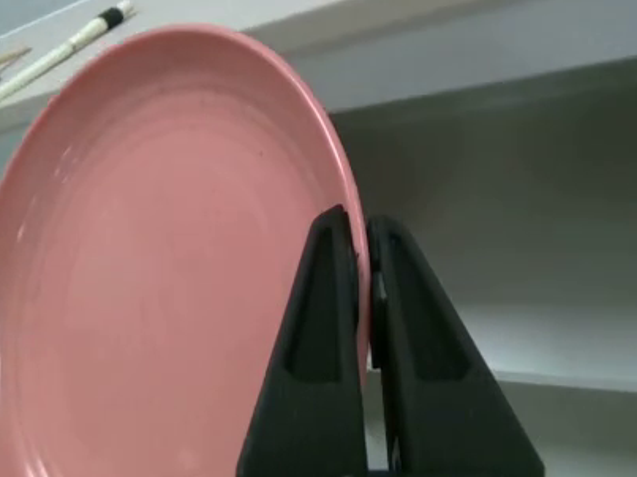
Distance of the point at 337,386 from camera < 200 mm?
Yes.
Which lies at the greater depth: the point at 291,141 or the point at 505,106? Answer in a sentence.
It's the point at 505,106.
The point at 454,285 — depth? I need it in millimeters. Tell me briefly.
Depth: 583 mm.
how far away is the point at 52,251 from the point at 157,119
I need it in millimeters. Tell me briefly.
About 63 mm apart.
